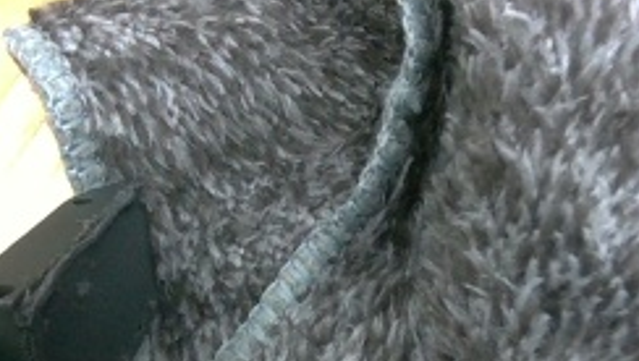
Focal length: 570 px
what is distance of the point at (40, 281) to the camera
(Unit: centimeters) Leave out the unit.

6.2

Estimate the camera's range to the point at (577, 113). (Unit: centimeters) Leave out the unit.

6.5

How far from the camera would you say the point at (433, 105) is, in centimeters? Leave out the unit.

9.6

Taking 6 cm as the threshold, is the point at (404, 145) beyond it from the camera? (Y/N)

Y

